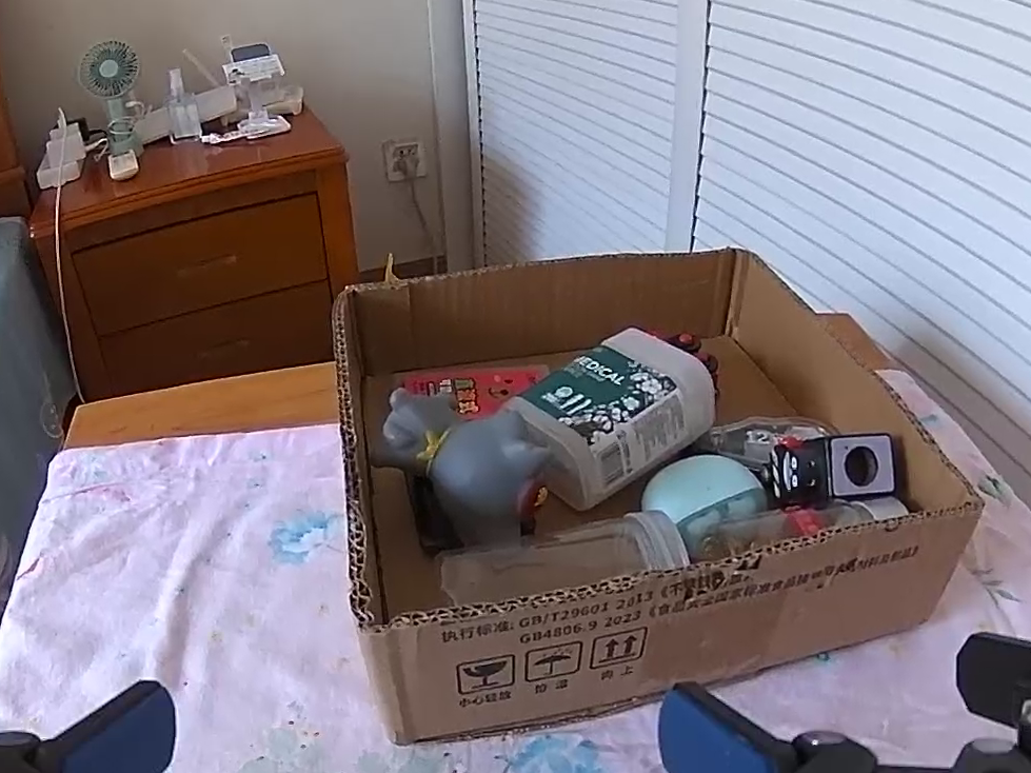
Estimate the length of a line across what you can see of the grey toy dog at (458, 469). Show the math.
Physical span: about 7.2 cm
Opposite edges: (380, 449), (544, 493)
Span in pixels = sqrt((544 - 380)^2 + (493 - 449)^2) = 170 px
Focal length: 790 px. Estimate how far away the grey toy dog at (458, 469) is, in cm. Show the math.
Distance from the camera = focal length * physical span / span in pixels = 790 * 7.2 / 170 = 33.5 cm
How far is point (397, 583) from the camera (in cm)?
33.7
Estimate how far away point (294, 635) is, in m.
0.345
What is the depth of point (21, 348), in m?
0.922
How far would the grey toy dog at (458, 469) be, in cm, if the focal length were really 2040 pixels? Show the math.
Distance from the camera = focal length * physical span / span in pixels = 2040 * 7.2 / 170 = 86.4 cm
